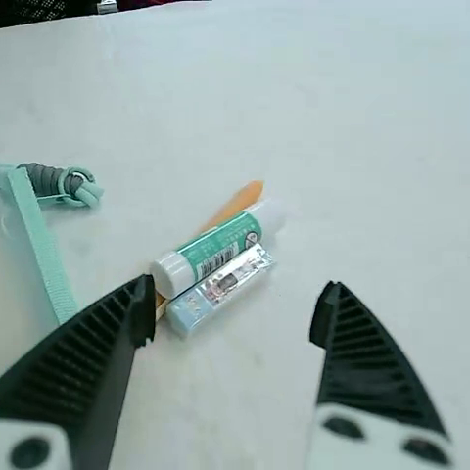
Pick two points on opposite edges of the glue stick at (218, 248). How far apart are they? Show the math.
Physical span ≈ 1.8 cm
Edge pixels: (208, 231), (226, 261)
Apparent span = sqrt((226 - 208)^2 + (261 - 231)^2) = 35 px
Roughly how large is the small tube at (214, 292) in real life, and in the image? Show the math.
Physical span ≈ 6.1 cm
Edge pixels: (171, 325), (267, 252)
Apparent span = sqrt((267 - 171)^2 + (325 - 252)^2) = 121 px
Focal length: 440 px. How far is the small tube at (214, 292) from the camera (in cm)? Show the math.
Depth = focal length * physical span / apparent span = 440 * 6.1 / 121 = 22.2 cm
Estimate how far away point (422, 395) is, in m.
0.087
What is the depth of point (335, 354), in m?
0.101
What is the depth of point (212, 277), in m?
0.209
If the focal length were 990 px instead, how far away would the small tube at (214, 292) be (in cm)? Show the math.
Depth = focal length * physical span / apparent span = 990 * 6.1 / 121 = 49.9 cm
